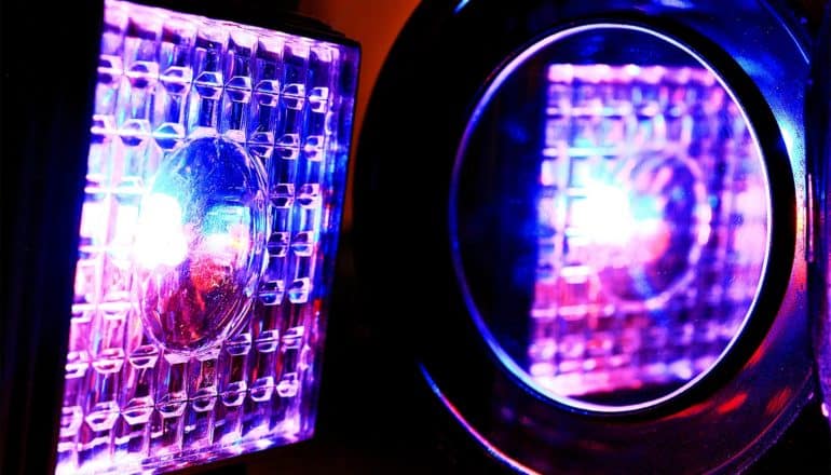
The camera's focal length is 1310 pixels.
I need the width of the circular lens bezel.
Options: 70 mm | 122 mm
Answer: 70 mm
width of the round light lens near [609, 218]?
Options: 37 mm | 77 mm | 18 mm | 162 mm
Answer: 77 mm
